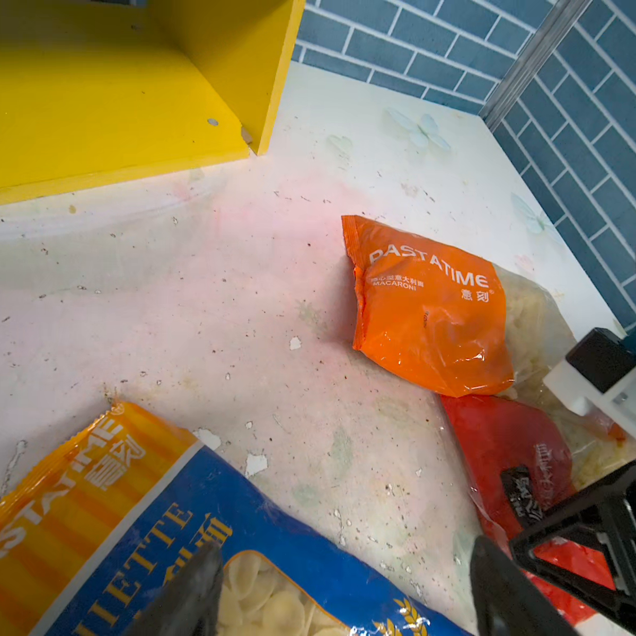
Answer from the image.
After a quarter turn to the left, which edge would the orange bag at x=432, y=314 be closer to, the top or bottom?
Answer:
Top
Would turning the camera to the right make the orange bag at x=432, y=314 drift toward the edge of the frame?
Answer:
No
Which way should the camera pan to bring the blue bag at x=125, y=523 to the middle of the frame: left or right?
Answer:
Left
